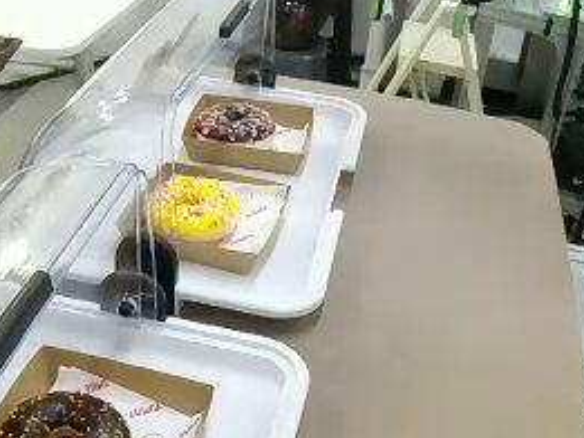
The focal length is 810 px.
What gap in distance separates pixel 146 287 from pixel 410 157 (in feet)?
1.54

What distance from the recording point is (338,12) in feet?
8.96

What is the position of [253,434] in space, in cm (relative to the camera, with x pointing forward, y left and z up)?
(58.1, 2.8, -15.8)

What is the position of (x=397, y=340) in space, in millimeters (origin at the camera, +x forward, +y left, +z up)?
(704, -93, -106)

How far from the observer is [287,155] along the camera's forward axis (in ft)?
2.98

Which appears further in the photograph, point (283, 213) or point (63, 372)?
point (283, 213)

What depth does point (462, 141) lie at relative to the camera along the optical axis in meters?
1.05

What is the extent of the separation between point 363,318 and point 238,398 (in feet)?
0.55

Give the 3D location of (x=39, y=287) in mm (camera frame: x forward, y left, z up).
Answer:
(399, 129, -33)

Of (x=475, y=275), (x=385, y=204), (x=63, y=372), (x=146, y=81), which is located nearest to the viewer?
(x=63, y=372)

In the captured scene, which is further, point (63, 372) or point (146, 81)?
point (146, 81)

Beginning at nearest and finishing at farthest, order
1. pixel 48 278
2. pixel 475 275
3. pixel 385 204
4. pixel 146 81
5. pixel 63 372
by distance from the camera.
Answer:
pixel 48 278
pixel 63 372
pixel 146 81
pixel 475 275
pixel 385 204

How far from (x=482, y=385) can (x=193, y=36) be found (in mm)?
405

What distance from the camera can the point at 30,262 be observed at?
44.3cm

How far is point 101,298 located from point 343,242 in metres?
0.28

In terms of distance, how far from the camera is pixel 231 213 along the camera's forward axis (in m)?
0.79

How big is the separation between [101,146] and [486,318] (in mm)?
389

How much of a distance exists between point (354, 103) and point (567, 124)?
6.210ft

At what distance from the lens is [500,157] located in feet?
3.37

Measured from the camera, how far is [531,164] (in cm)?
102.3

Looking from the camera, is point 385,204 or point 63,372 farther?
point 385,204

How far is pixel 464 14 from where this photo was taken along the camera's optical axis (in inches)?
77.31

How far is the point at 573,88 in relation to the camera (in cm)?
265.0
